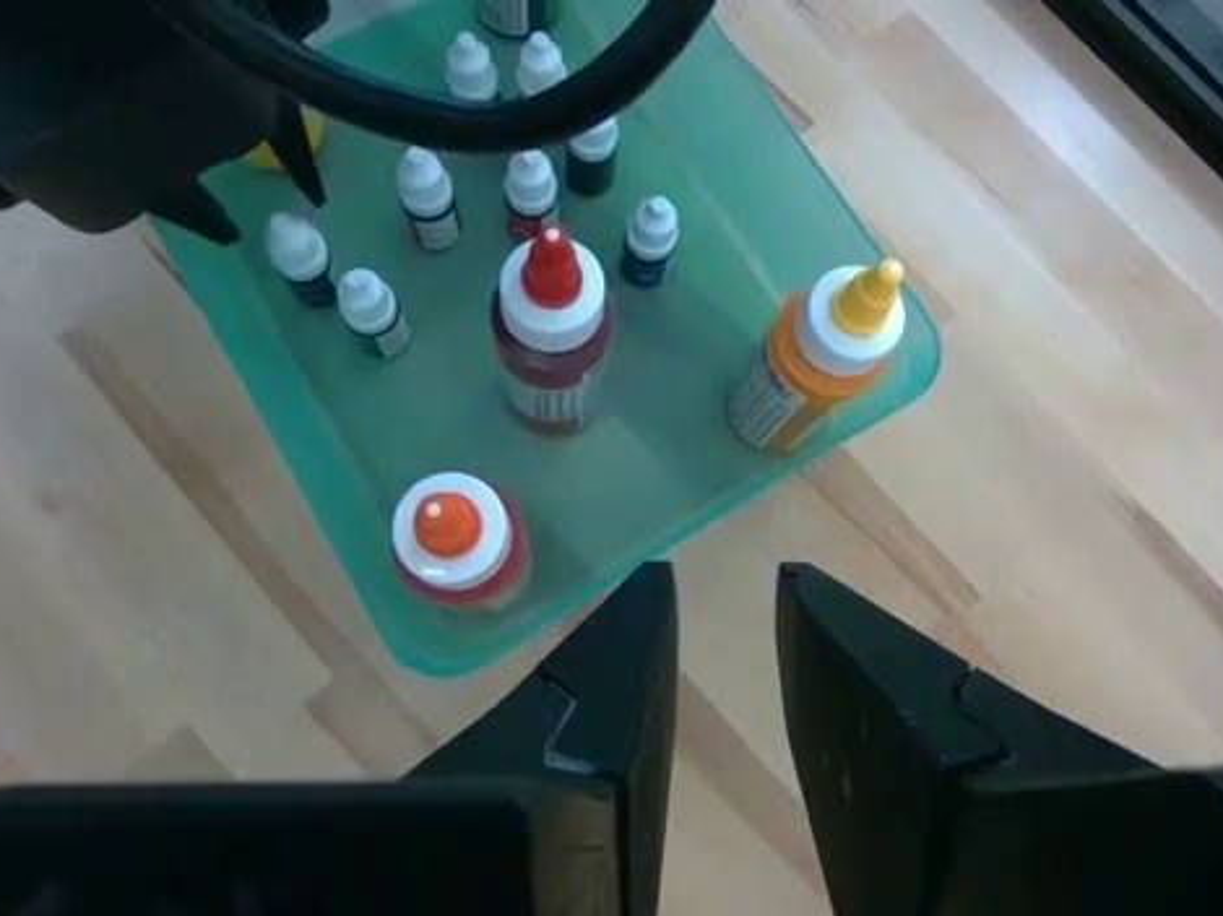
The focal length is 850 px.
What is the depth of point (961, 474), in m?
0.322
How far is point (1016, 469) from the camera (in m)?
0.325
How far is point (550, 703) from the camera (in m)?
0.070
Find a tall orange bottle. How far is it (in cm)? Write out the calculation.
Pixel: (836, 334)
Endpoints: (783, 306), (856, 394)
Size in the image = √((856 − 783)² + (394 − 306)²) = 114 px
Physical size ≈ 3.2 cm
Depth = focal length × physical size ÷ size in the image = 850 × 3.2 ÷ 114 = 23.9 cm
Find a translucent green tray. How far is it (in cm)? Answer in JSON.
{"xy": [373, 420], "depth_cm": 30.1}
